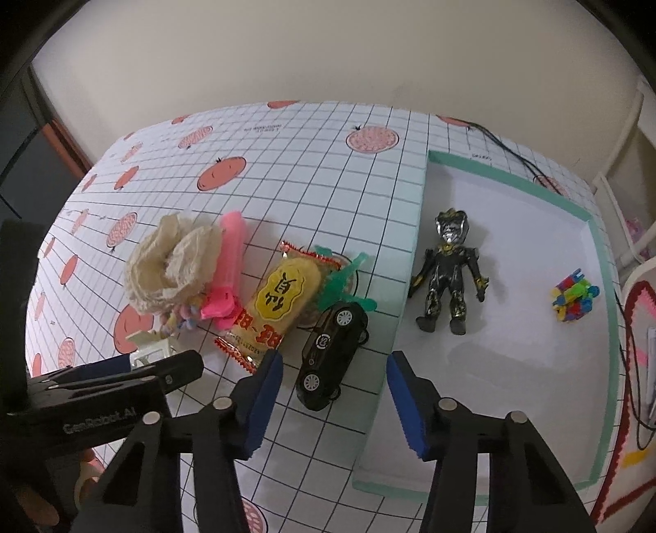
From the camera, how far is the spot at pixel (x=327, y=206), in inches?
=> Somewhere near 8.8 inches.
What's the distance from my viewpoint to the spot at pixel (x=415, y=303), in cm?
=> Roughly 18.0 centimetres.
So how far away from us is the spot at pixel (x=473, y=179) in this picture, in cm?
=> Its depth is about 22.9 centimetres.
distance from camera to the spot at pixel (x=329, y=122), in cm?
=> It's roughly 29.0 centimetres from the lens.
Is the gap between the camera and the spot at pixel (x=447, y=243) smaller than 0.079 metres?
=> nope
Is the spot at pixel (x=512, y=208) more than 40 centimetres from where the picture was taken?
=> nope
